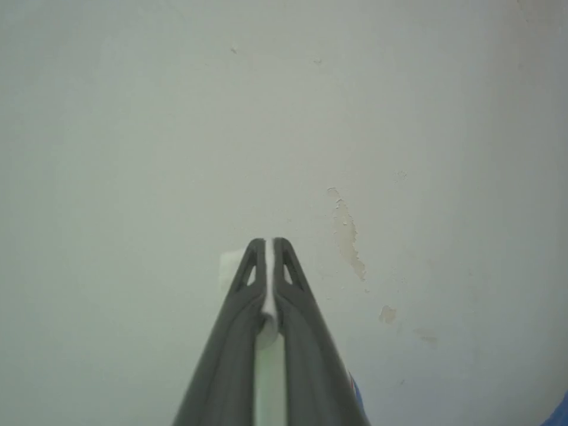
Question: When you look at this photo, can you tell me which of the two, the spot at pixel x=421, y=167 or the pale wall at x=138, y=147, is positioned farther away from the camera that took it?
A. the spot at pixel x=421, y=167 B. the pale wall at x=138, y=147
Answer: A. the spot at pixel x=421, y=167

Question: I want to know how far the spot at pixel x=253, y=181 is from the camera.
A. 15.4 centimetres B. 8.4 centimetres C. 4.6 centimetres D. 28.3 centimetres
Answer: D. 28.3 centimetres

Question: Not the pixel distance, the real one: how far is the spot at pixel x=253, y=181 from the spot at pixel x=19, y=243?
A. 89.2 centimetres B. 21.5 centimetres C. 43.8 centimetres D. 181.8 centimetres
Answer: B. 21.5 centimetres

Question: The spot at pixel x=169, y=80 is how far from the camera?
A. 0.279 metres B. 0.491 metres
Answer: A. 0.279 metres

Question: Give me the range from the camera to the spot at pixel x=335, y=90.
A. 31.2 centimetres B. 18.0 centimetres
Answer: A. 31.2 centimetres

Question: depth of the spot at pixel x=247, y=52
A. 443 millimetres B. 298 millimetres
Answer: B. 298 millimetres

